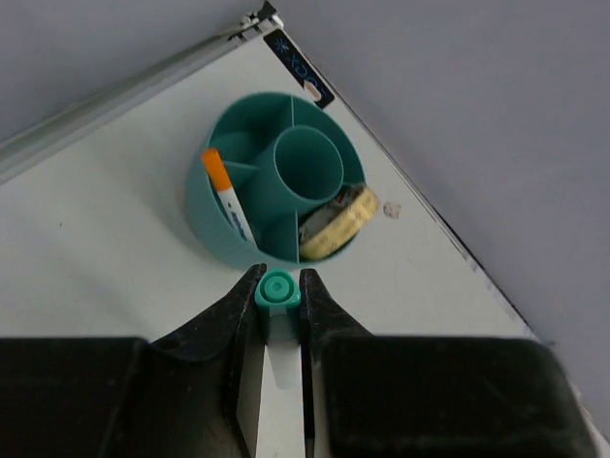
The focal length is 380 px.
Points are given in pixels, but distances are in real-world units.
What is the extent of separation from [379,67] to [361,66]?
0.082 ft

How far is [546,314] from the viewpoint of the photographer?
1.846ft

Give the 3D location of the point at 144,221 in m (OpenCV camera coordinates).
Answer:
(-0.142, -0.006, 0.333)

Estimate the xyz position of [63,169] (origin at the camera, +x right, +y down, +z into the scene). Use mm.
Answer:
(-201, -50, 310)

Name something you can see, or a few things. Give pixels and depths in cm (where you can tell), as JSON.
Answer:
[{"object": "teal cup", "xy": [213, 218], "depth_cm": 28.5}, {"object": "tan ring", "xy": [337, 222]}, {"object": "white marker", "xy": [228, 194], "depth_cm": 28.0}, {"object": "teal cap", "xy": [277, 291], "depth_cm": 11.1}]

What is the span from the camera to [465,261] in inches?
21.28

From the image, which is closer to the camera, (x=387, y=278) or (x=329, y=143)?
(x=329, y=143)

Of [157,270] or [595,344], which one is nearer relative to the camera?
[157,270]

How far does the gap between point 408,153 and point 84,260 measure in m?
0.408

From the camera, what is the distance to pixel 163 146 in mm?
359

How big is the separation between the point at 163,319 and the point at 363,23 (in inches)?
14.89

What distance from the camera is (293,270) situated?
291 mm

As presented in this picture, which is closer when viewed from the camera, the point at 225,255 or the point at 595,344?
the point at 225,255

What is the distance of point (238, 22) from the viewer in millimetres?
486

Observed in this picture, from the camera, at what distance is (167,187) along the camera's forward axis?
351 millimetres

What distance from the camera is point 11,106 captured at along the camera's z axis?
0.967 feet

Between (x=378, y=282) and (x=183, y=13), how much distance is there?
0.354 meters

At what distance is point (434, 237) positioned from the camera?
20.44 inches
